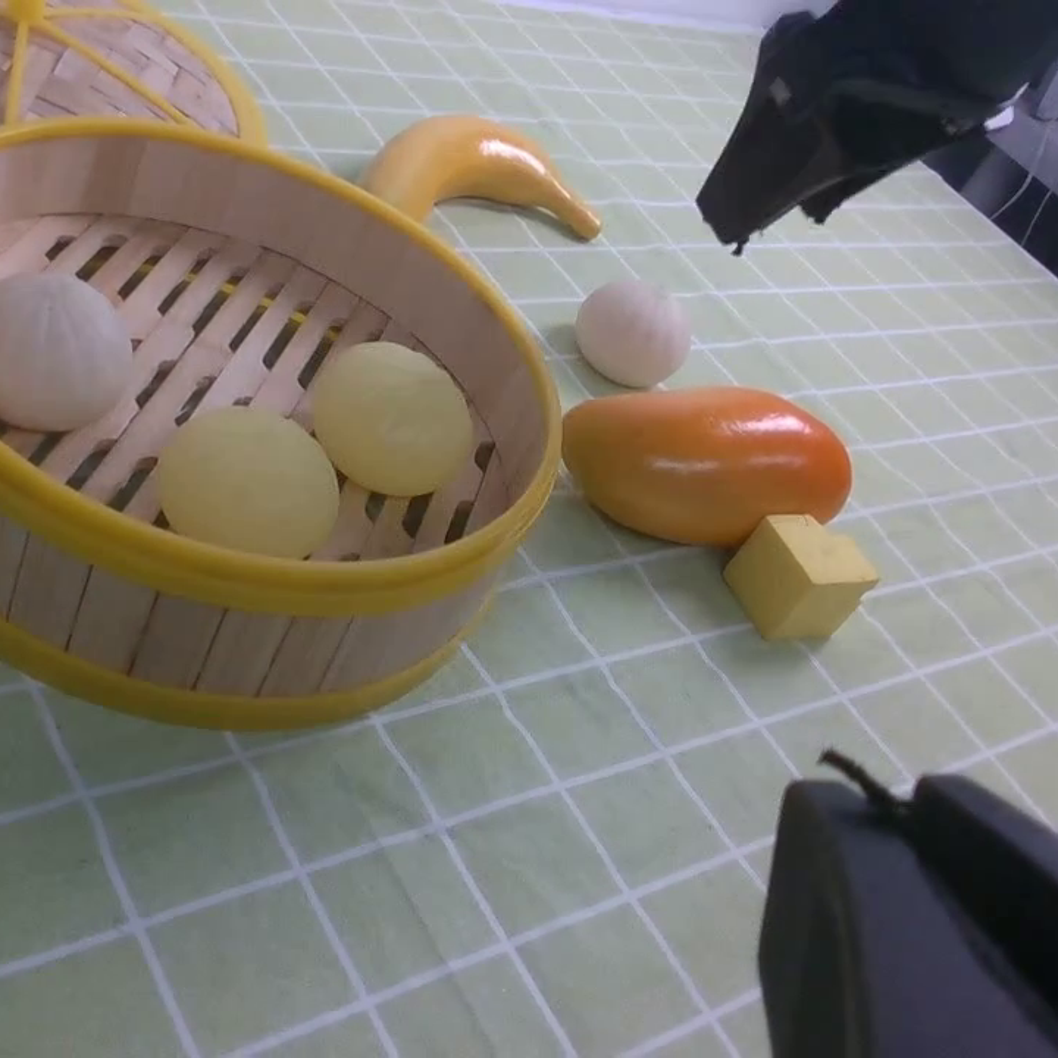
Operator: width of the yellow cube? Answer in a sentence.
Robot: From the image, the width of the yellow cube is estimated at 48 mm.
